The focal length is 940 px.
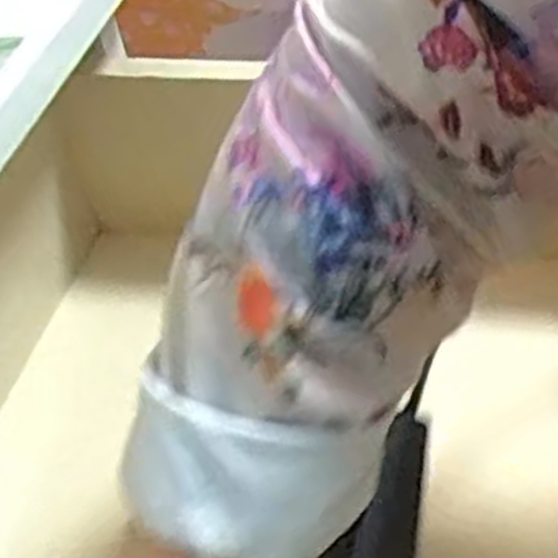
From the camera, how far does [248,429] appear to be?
0.277 metres

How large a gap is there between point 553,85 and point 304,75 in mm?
71

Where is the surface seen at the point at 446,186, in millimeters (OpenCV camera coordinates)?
(48, -27, 267)

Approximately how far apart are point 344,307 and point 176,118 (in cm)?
24.2

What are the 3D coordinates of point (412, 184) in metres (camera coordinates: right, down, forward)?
(0.038, -0.027, 0.264)

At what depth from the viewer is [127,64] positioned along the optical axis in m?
0.480

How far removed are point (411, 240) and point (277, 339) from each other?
48 millimetres

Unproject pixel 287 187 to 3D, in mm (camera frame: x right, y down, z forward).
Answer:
(3, -26, 270)

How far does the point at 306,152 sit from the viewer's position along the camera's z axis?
268mm

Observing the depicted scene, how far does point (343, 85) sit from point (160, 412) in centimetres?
10.8

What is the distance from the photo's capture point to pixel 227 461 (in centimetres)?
27.9

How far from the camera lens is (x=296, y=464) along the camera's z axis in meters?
0.281

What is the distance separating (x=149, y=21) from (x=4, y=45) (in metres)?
0.175

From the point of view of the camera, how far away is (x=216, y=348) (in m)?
0.283

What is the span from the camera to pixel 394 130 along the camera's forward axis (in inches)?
10.41

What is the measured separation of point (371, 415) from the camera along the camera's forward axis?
28.9cm

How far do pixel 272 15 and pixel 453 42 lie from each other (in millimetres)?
299

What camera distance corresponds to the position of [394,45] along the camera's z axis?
0.253m
